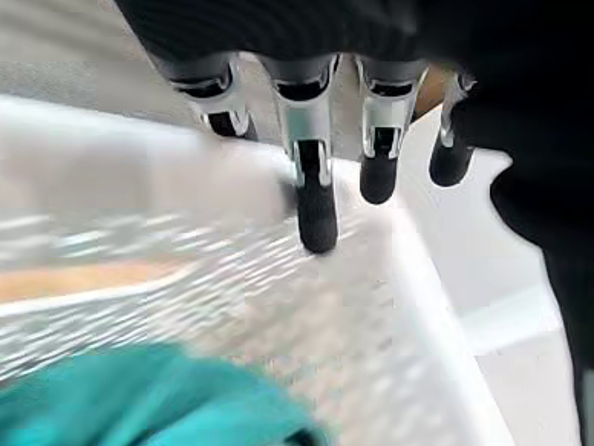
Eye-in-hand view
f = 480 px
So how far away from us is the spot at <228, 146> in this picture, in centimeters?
about 14.1 centimeters
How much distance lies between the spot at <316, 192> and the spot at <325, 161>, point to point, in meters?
about 0.010 meters
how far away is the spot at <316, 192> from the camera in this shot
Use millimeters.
about 147 millimeters
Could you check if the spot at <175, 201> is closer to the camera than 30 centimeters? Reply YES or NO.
YES
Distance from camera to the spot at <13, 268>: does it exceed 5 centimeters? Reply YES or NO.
YES
